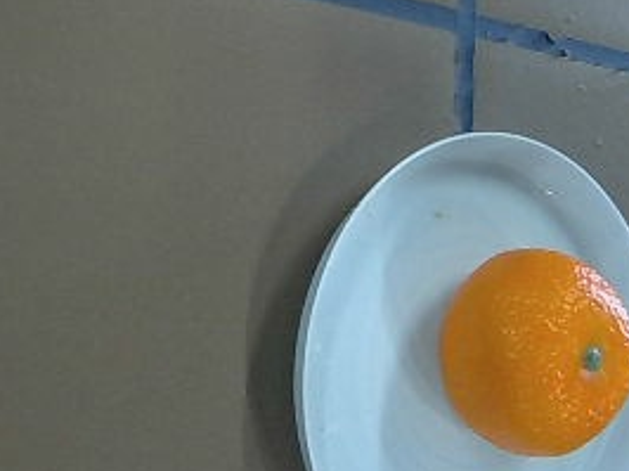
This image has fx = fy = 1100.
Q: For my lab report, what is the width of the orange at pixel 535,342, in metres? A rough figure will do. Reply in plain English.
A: To grasp the orange at pixel 535,342, the gripper must open about 0.07m.
